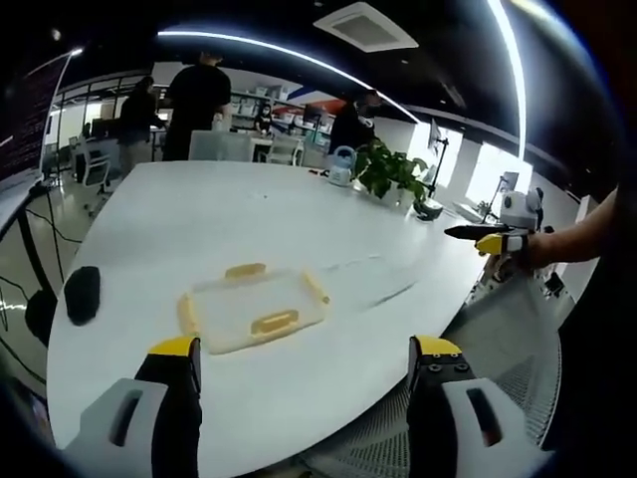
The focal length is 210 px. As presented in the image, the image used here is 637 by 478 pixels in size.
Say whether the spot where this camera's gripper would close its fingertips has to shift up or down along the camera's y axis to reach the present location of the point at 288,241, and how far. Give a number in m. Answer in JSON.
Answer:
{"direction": "up", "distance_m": 0.050}

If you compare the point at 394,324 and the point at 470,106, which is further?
the point at 470,106

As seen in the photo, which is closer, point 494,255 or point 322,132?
point 494,255

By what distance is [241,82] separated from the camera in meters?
4.059

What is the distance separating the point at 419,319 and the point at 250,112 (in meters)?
5.706

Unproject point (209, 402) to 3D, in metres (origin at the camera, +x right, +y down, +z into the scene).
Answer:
(-0.096, 0.150, 0.135)

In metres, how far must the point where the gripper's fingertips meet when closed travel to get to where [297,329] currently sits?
0.138

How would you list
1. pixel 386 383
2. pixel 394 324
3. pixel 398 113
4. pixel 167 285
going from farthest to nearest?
pixel 398 113 > pixel 394 324 > pixel 167 285 > pixel 386 383

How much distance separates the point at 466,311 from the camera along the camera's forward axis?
351 millimetres

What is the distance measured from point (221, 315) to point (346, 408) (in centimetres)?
18.2

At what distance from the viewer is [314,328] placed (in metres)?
0.256

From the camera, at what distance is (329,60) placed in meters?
3.746

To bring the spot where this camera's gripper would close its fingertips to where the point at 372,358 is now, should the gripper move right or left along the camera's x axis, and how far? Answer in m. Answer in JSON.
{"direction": "right", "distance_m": 0.078}

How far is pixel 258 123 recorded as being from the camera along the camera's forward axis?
4640 millimetres

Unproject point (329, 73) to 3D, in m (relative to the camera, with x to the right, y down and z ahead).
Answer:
(0.464, -4.594, 4.418)

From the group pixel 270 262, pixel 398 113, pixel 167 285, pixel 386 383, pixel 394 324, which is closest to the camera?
pixel 386 383

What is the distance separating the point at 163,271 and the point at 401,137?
676.5 cm

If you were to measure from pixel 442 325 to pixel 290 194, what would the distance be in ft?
2.006

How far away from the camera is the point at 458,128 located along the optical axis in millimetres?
4210

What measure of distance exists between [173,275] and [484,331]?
0.504 metres

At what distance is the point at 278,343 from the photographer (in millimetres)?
223

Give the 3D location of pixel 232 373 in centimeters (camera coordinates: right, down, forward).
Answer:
(-8.1, 13.4, 17.2)

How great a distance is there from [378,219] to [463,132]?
5928 mm

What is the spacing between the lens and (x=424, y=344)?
0.092m

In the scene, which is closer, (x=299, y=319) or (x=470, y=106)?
(x=299, y=319)

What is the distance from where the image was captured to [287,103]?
15.473 feet

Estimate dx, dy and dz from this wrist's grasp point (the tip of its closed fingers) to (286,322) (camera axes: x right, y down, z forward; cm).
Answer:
(-2.8, 4.3, 10.5)
